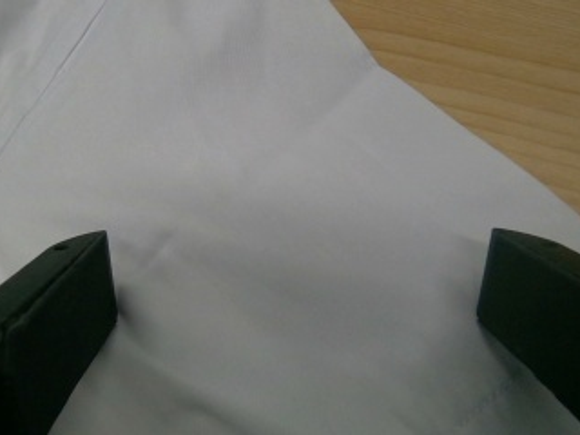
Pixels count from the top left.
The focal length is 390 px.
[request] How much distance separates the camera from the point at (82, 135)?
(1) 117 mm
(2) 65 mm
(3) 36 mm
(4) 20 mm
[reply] 1
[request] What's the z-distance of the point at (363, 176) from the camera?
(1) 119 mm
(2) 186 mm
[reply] 1
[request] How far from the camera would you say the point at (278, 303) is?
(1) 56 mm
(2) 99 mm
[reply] 2
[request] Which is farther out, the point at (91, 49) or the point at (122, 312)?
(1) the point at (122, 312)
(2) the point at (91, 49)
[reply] 2
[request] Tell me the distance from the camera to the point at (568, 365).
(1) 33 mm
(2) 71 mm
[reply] 2
